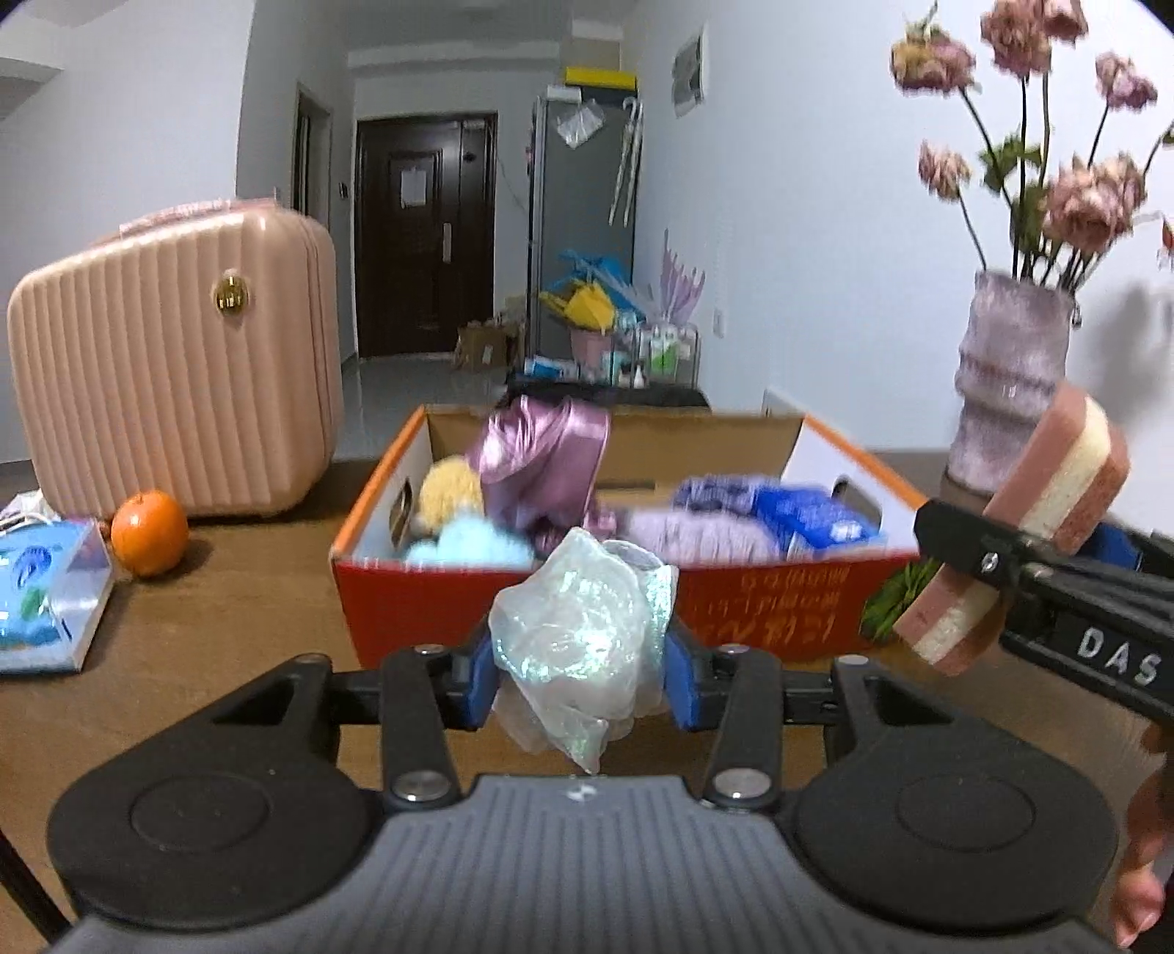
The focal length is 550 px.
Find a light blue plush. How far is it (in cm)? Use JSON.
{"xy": [470, 541], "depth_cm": 28.1}
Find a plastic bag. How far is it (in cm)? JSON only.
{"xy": [580, 630], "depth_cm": 12.9}
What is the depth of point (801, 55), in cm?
101.8
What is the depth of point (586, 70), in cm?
241.3
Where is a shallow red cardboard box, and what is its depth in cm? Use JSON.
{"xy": [800, 610], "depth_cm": 25.1}
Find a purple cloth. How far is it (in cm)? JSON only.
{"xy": [536, 459], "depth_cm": 25.1}
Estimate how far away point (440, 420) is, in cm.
42.5
